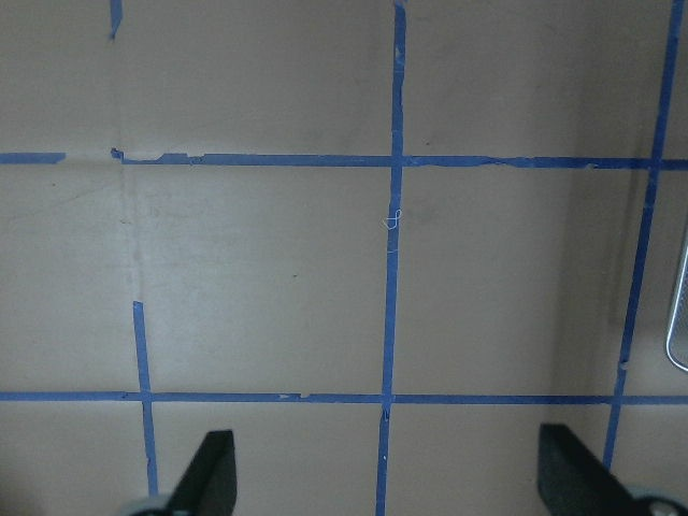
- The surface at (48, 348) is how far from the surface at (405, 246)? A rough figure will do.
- 369 mm
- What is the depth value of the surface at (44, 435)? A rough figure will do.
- 523 mm
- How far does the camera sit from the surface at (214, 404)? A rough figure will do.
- 515 mm
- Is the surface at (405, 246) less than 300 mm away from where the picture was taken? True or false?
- false
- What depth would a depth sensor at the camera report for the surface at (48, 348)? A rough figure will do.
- 499 mm
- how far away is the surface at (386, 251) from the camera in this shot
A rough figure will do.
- 477 mm
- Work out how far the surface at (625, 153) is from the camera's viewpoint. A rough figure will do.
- 456 mm
